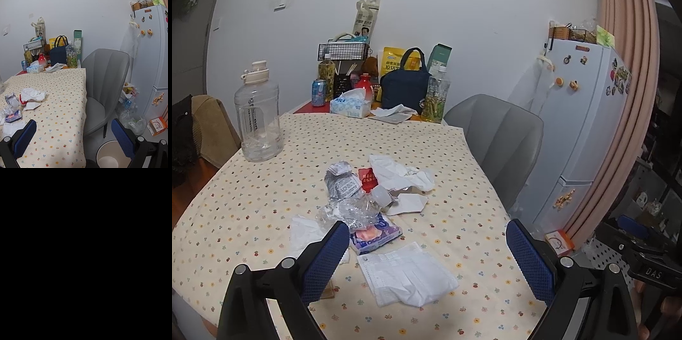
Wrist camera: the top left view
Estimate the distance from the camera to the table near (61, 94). It's about 43.4 cm away.
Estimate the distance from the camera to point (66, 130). It's about 25.6 cm away.
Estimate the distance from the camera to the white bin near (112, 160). It's about 54.4 cm away.
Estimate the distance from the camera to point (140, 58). It's about 97.3 cm away.
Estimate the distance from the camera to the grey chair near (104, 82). It's about 79.2 cm away.
